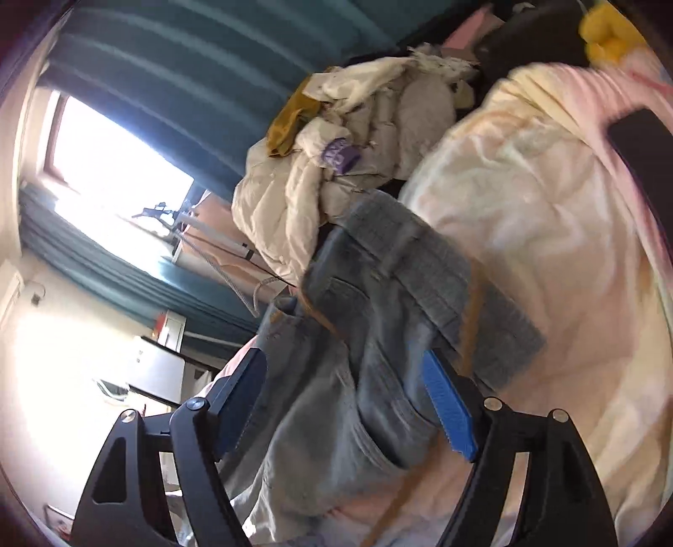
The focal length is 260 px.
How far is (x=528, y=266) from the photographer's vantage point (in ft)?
0.518

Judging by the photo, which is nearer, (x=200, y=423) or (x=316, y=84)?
(x=200, y=423)

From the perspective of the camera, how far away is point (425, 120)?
0.532 metres

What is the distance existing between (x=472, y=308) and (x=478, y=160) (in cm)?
17.0

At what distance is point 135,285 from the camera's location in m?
1.371

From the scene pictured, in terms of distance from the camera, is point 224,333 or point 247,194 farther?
point 224,333

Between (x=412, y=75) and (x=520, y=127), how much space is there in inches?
19.99

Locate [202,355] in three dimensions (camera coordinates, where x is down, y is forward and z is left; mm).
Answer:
(580, 1749, 1094)

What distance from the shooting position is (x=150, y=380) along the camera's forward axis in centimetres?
97.8

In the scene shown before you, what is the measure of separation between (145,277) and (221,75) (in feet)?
4.200

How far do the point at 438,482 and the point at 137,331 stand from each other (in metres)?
2.196

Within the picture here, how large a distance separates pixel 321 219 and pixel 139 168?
4.140 ft

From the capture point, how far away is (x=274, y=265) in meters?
0.863

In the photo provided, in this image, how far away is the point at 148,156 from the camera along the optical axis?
1014 millimetres

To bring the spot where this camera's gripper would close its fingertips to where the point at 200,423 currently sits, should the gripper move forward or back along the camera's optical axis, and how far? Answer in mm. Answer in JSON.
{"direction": "back", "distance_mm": 68}

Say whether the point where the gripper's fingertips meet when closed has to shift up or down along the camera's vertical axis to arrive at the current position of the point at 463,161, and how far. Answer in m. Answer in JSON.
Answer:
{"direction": "up", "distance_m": 0.166}

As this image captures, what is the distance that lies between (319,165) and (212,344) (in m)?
1.592

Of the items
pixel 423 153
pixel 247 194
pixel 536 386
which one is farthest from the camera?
pixel 247 194

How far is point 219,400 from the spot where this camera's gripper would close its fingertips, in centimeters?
7.0

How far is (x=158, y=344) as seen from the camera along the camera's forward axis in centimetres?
115.8

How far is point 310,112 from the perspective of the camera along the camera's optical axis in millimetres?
622

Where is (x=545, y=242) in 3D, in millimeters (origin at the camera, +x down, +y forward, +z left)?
(-30, 149, -156)

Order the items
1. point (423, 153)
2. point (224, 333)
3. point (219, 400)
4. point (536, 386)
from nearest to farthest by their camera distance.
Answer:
point (219, 400)
point (536, 386)
point (423, 153)
point (224, 333)

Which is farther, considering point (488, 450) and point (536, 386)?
point (536, 386)

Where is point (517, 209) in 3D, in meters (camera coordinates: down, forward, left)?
(-0.061, 0.175, -0.149)

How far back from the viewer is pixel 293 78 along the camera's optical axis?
0.814 m

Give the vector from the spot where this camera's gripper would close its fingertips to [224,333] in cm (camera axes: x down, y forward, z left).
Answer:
(35.6, 162.8, 88.0)
